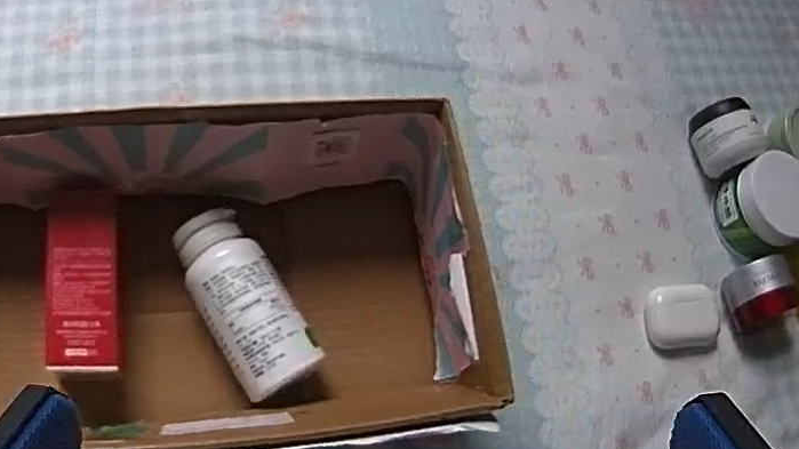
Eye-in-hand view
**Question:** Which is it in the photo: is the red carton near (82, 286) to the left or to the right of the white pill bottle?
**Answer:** left

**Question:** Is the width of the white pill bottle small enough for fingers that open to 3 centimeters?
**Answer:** nope

